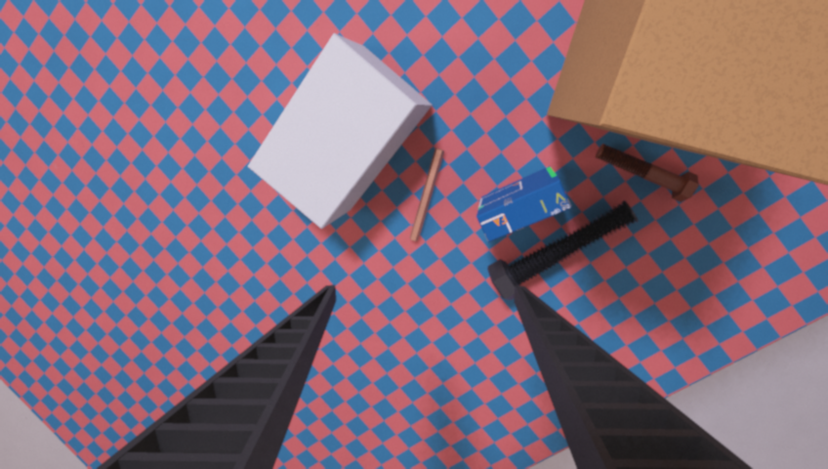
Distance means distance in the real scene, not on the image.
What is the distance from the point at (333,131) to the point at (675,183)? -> 202 mm
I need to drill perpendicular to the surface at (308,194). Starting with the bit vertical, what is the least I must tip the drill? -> 0 degrees
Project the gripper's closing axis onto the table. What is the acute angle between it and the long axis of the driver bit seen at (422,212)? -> 74 degrees
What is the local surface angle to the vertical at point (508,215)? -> 90 degrees
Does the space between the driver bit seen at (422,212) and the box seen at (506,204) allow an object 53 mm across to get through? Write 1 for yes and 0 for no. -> 0
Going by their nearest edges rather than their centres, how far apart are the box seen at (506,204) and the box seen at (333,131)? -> 64 mm
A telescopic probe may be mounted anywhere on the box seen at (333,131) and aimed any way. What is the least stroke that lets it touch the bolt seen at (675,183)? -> 107 mm
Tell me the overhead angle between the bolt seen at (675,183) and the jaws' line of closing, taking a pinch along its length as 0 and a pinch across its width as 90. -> 22 degrees
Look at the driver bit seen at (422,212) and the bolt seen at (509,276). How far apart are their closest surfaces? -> 52 mm
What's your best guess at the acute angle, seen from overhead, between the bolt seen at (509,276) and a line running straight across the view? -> 35 degrees
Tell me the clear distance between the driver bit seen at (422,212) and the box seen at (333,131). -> 19 mm
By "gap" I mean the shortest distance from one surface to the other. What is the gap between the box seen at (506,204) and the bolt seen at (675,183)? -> 26 mm
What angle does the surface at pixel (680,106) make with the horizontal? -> 0 degrees
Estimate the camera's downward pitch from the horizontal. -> 71 degrees
